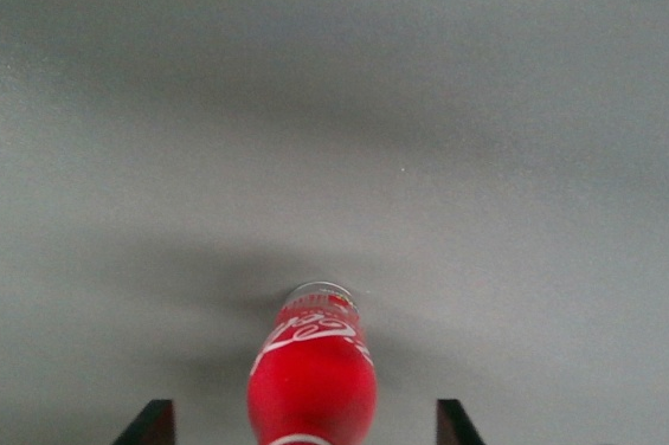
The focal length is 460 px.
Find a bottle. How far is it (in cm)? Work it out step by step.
Pixel: (312, 388)
Edge pixels: (249, 406), (373, 414)
Span in the image = sqrt((373 - 249)^2 + (414 - 406)^2) = 124 px
Physical span: about 4.1 cm
Depth = focal length * physical span / span in the image = 460 * 4.1 / 124 = 15.2 cm
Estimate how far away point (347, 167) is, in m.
0.274
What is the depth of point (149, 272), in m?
0.280
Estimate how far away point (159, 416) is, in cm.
12.8
